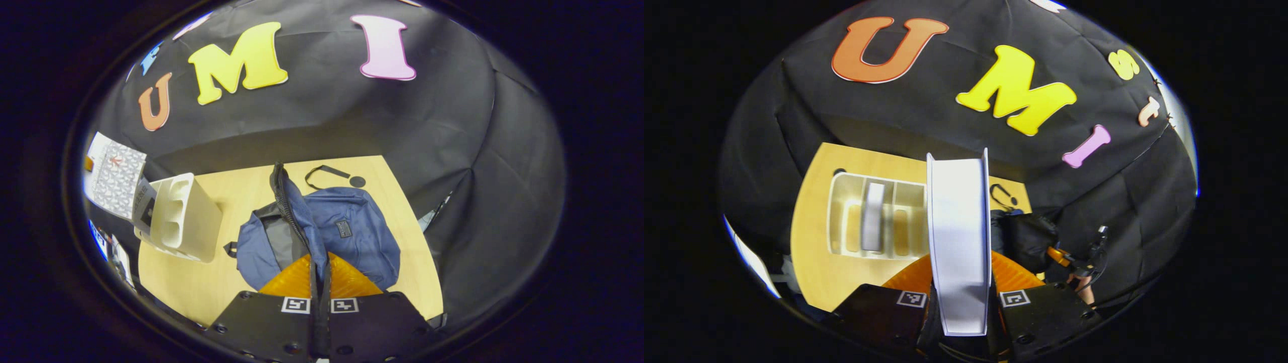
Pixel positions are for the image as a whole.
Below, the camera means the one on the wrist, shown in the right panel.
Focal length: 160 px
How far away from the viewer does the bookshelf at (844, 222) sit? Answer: Somewhere near 38.6 cm.
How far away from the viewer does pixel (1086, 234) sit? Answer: Somewhere near 90.0 cm.
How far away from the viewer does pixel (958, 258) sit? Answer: Somewhere near 9.3 cm.
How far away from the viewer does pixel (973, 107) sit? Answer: Somewhere near 45.2 cm.
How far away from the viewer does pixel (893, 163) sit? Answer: Somewhere near 60.0 cm.
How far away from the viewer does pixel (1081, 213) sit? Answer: Somewhere near 80.0 cm.
